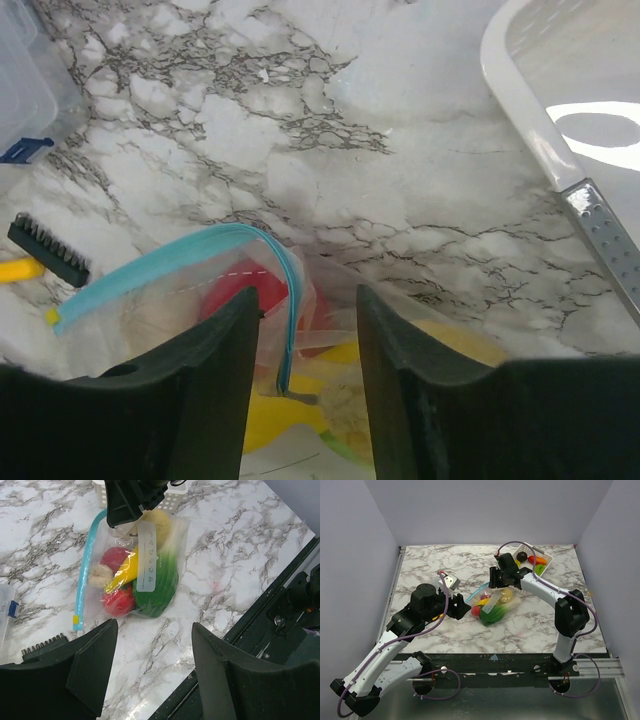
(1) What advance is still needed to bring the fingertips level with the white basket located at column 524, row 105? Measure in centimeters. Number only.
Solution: 4.2
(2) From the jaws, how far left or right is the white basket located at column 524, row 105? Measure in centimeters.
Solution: right 7.6
